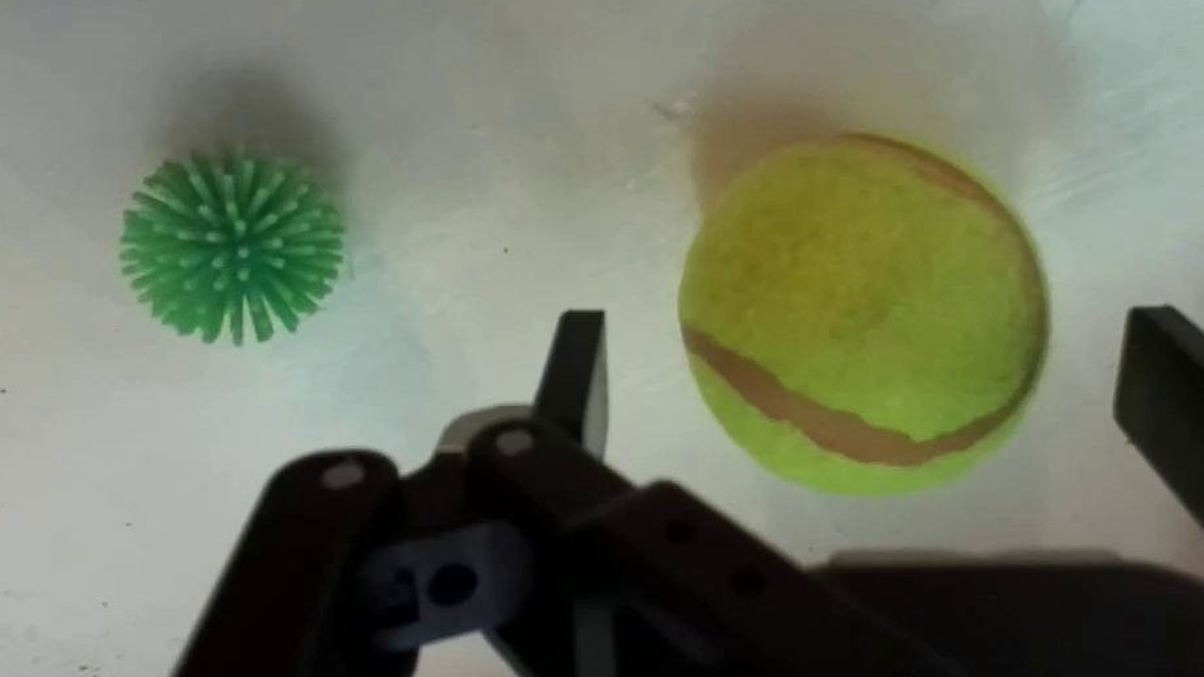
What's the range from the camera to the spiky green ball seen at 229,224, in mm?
175
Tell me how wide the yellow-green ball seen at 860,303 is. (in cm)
5.6
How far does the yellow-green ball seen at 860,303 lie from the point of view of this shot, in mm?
138
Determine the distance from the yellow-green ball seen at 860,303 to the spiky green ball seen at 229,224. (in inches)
4.5
